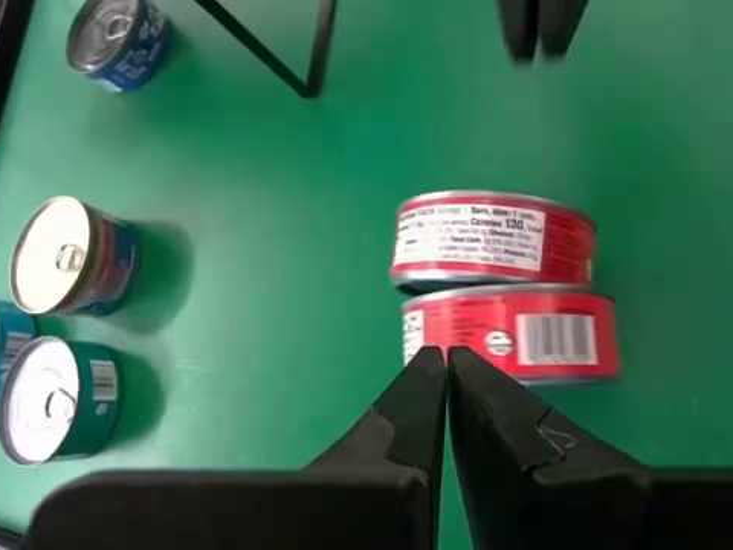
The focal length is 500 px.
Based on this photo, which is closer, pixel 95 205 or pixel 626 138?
pixel 626 138

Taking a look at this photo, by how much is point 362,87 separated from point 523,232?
194mm

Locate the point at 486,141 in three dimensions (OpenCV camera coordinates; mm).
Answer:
(67, -74, 272)

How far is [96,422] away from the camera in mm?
339

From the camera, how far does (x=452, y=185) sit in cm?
27.6

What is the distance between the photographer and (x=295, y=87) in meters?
0.327

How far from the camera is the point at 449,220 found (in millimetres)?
179

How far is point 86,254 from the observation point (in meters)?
0.344

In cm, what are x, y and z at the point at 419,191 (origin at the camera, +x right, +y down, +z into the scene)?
(3.1, -4.8, 28.5)

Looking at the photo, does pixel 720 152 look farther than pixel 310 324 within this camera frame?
No

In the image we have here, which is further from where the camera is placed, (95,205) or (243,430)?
(95,205)

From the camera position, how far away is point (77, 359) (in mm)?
342

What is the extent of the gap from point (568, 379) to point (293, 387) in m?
0.176

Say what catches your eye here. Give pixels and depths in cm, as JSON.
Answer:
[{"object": "stacked red tins", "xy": [507, 303], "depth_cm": 16.3}]

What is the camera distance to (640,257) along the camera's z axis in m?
0.221

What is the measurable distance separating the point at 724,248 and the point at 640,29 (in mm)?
123

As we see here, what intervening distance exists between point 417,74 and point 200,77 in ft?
0.626

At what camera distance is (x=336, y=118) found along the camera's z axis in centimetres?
32.6
